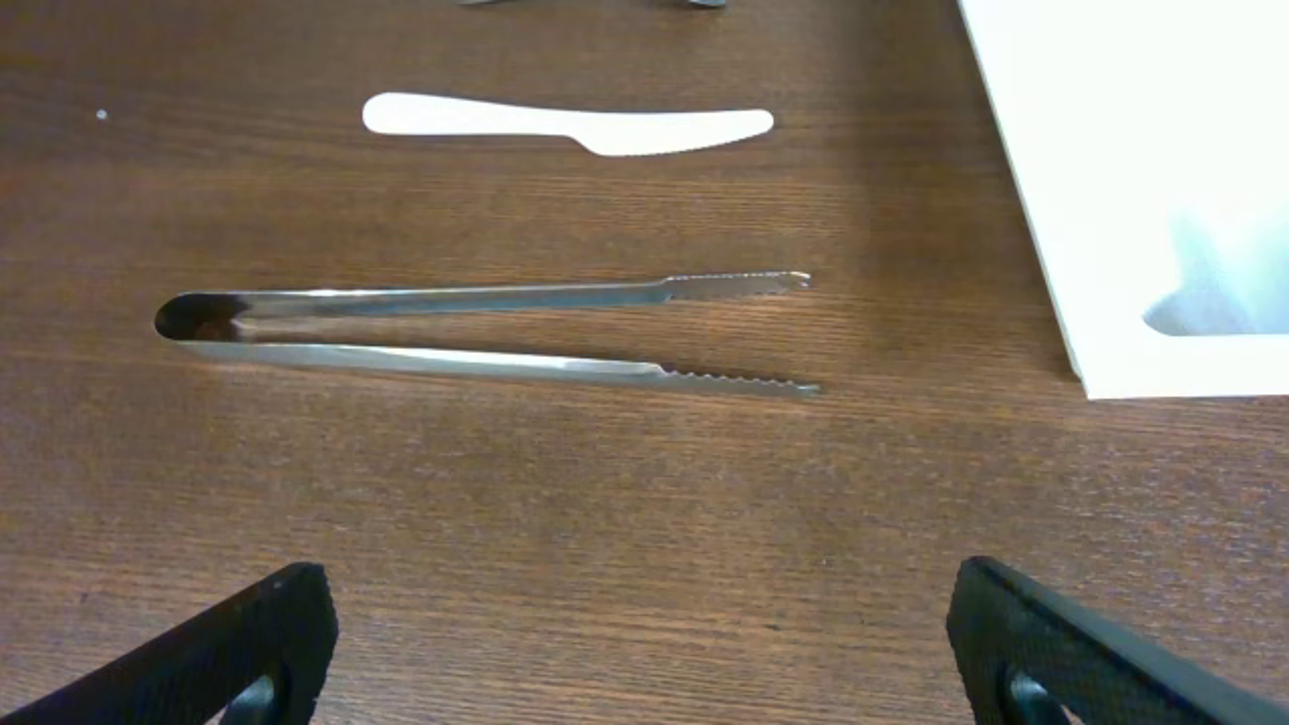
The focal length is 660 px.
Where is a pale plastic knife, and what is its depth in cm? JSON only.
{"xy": [399, 113], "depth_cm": 28.6}
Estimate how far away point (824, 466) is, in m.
0.197
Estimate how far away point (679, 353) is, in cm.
21.9
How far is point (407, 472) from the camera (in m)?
0.211
